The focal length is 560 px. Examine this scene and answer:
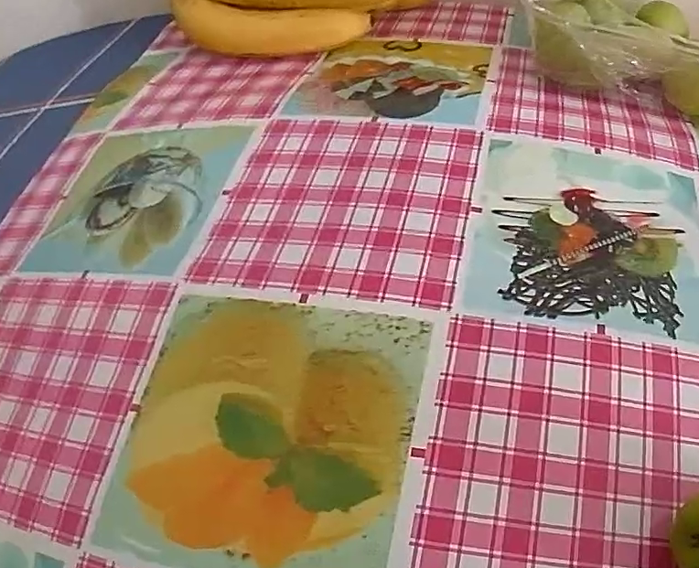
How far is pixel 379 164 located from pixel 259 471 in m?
0.168

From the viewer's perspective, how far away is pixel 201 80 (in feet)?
1.261

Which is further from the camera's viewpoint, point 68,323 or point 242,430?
point 68,323

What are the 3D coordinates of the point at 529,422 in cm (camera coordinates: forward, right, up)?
(19.1, 6.5, -4.9)

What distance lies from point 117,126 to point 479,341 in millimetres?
293

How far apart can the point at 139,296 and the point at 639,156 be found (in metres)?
0.268

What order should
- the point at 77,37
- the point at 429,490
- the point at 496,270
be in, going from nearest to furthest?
the point at 429,490 < the point at 496,270 < the point at 77,37

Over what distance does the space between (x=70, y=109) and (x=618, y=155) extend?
1.295ft

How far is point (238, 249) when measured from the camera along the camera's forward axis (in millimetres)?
265

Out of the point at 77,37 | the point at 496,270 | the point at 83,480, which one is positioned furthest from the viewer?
the point at 77,37

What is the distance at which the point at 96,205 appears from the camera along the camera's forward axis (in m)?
0.309

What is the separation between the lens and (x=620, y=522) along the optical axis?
0.162m

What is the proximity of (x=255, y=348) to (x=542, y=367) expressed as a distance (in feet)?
0.375

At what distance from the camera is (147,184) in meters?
0.311

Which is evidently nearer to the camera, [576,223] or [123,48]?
[576,223]

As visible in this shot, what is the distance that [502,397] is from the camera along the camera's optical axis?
19.9 cm

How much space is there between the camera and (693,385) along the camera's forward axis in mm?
190

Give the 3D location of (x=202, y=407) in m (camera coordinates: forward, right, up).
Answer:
(0.213, -0.059, -0.046)

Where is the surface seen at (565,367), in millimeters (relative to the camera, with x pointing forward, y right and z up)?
(203, 83, -30)

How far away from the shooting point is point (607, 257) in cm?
23.8

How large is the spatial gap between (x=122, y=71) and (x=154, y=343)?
30.2cm

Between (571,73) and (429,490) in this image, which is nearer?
(429,490)

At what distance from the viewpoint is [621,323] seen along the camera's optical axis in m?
0.213
